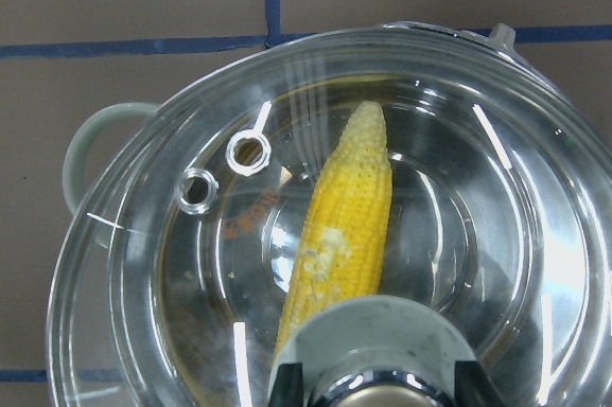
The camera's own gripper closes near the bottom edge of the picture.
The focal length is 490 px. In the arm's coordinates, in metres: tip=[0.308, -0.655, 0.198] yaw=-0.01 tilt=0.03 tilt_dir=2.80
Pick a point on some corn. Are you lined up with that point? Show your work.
Corn: pixel (341, 252)
Going straight down, the gripper lands at: (377, 388)
Gap right in the image ≈ -0.014 m
Gap up in the image ≈ 0.027 m
Image right, in the arm's axes = (cos(yaw), sin(yaw)) = (cos(-0.01), sin(-0.01)) = (1.000, -0.010)
Image up, in the arm's axes = (-sin(yaw), cos(yaw)) = (0.010, 1.000)
Move = gap right · image right + gap up · image up = -0.014 · (1.000, -0.010) + 0.027 · (0.010, 1.000) = (-0.014, 0.027) m
Target = tip + move = (0.308, -0.655) + (-0.014, 0.027) = (0.294, -0.628) m
Length of the move = √((-0.014)² + 0.027²) = 0.030 m
Lined up (within 0.02 m)? 0.030 ≥ 0.02, so no
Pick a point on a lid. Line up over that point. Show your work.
Lid: pixel (524, 232)
Going straight down, the gripper lands at: (377, 388)
Gap right in the image ≈ 0.084 m
Gap up in the image ≈ 0.033 m
Image right, in the arm's axes = (cos(yaw), sin(yaw)) = (cos(-0.01), sin(-0.01)) = (1.000, -0.010)
Image up, in the arm's axes = (-sin(yaw), cos(yaw)) = (0.010, 1.000)
Move = gap right · image right + gap up · image up = 0.084 · (1.000, -0.010) + 0.033 · (0.010, 1.000) = (0.084, 0.032) m
Target = tip + move = (0.308, -0.655) + (0.084, 0.032) = (0.392, -0.623) m
Length of the move = √(0.084² + 0.032²) = 0.090 m
Lined up to begin with (within 0.02 m)? 0.090 ≥ 0.02, so no
